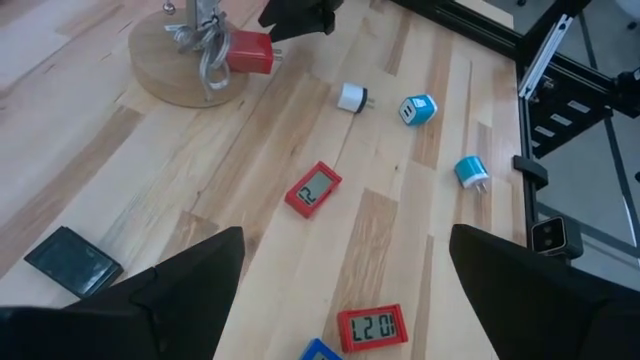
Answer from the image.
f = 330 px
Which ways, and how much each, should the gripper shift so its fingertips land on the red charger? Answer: left by 0.095 m, then up by 0.066 m, then forward by 0.307 m
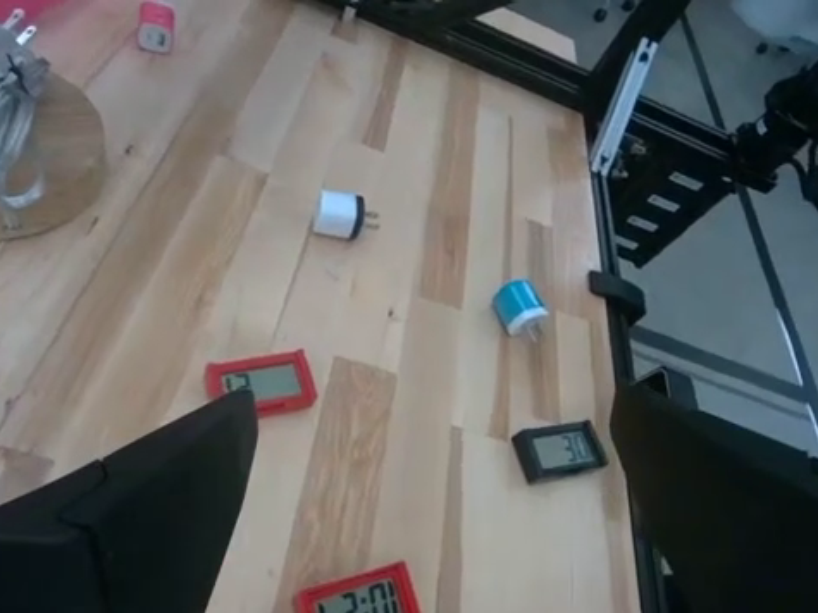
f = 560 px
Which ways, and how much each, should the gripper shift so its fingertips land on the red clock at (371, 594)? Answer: left by 0.022 m, then down by 0.189 m, then forward by 0.135 m
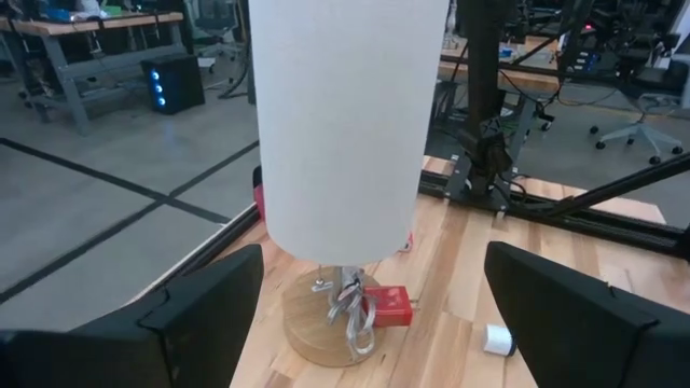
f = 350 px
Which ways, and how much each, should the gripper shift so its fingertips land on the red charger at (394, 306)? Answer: right by 0.046 m, then down by 0.217 m, then forward by 0.262 m
